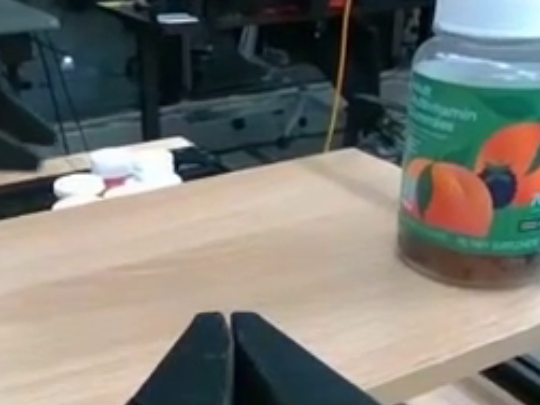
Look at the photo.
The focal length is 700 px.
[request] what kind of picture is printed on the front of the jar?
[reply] it has a picture of orange fruit and a dark berry on it.
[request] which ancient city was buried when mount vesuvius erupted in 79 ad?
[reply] pompeii
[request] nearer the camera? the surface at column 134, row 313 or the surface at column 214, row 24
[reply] The surface at column 134, row 313
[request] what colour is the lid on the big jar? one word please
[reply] white
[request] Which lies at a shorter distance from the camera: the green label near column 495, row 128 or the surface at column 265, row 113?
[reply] The green label near column 495, row 128
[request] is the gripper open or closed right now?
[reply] the gripper looks closed, with its two fingers together.
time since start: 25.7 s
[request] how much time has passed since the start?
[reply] 25.7 seconds have passed since the start.
